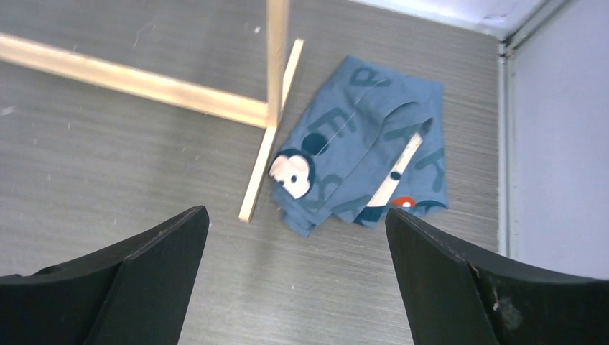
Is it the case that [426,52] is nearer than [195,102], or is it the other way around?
[195,102]

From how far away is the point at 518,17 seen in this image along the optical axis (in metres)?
0.522

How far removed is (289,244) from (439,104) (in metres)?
0.285

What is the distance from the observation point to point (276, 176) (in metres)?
0.378

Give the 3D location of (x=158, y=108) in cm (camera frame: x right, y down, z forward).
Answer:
(-19.5, -9.2, 42.4)

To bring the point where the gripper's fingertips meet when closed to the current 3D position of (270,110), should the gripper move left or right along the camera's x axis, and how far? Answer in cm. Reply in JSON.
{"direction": "left", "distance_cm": 3.3}

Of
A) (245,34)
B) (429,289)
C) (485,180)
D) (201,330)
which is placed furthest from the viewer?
(245,34)

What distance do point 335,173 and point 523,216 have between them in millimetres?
292

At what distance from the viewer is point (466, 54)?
1.667ft

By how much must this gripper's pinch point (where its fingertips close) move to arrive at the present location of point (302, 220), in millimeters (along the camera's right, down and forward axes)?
(5, 34, 217)

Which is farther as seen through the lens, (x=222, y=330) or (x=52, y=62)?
(x=52, y=62)

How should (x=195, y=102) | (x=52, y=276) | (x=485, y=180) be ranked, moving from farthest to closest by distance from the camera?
(x=485, y=180) → (x=195, y=102) → (x=52, y=276)

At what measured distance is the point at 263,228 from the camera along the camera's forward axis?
389mm

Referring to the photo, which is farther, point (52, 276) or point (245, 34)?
point (245, 34)

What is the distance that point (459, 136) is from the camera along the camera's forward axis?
1.504ft

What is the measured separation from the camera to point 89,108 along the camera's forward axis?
41.4 cm

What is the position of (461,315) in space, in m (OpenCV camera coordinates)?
(0.042, 0.036, 0.080)

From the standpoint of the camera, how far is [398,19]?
51.5cm

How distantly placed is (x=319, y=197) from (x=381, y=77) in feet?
0.582

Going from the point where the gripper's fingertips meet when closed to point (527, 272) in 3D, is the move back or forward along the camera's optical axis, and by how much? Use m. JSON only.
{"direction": "back", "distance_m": 0.079}

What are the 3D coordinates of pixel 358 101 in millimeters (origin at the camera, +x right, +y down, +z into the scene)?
(75, -96, 398)

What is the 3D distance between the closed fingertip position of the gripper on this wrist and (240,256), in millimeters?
250

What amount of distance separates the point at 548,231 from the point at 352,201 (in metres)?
0.267

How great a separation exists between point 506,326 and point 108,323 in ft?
0.293

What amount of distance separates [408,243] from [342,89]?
32.7cm

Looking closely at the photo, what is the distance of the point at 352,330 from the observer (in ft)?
1.192

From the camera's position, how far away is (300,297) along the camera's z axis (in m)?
0.368
